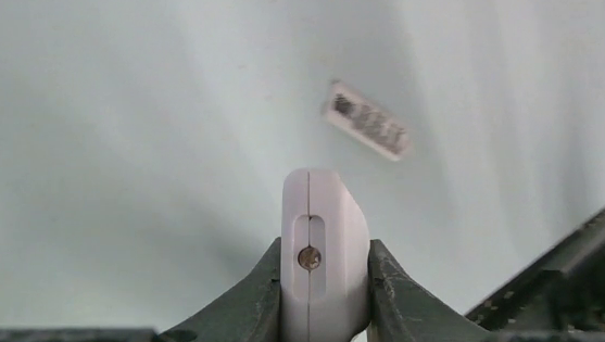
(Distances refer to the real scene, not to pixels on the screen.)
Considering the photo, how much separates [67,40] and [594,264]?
473 mm

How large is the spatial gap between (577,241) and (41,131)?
45.4 cm

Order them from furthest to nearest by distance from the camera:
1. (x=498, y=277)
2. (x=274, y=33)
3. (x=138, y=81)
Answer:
(x=498, y=277), (x=274, y=33), (x=138, y=81)

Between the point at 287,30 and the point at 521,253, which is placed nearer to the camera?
the point at 287,30

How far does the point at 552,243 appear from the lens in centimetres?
40.7

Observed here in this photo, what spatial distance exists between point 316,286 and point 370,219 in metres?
0.18

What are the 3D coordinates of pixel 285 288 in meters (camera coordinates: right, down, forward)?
(-0.004, 0.026, 0.104)

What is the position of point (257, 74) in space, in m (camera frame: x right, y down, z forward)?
(-0.021, -0.047, 0.234)

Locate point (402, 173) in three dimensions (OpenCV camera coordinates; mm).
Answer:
(63, 1, 291)

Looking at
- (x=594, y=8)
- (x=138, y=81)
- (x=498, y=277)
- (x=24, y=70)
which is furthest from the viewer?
(x=594, y=8)

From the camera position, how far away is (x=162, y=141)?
203 mm

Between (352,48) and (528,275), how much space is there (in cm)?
25.4

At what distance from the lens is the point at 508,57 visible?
377 mm

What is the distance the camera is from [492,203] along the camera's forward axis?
1.150 ft

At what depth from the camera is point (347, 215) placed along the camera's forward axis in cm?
10.7

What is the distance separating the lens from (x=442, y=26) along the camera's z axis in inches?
12.78

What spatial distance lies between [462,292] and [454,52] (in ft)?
0.56

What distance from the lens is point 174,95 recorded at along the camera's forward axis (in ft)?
0.68

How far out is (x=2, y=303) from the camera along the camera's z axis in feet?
0.54

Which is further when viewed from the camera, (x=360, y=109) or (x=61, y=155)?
(x=360, y=109)

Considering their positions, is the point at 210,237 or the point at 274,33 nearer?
the point at 210,237

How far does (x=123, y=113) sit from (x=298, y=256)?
0.12 meters

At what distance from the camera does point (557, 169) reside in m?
0.42
